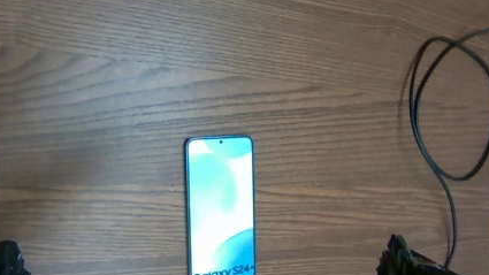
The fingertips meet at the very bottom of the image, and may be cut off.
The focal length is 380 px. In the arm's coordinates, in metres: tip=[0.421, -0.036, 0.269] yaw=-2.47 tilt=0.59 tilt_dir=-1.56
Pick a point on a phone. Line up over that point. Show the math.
Phone: pixel (220, 169)
Going straight down, the gripper lands at: (92, 164)
Error right in the image ~ 0.128 m
Error up in the image ~ -0.007 m
Image right, in the arm's axes = (cos(yaw), sin(yaw)) = (cos(-2.47), sin(-2.47)) = (-0.783, -0.622)
Image up, in the arm's axes = (-sin(yaw), cos(yaw)) = (0.622, -0.783)
Move = error right * image right + error up * image up = 0.128 * (-0.783, -0.622) + (-0.007) * (0.622, -0.783) = (-0.105, -0.074) m
Goal = tip + move = (0.421, -0.036) + (-0.105, -0.074) = (0.316, -0.110) m
Length of the move = sqrt((-0.105)**2 + (-0.074)**2) = 0.128 m
Lined up before moving (within 0.02 m)? 0.128 >= 0.02, so no
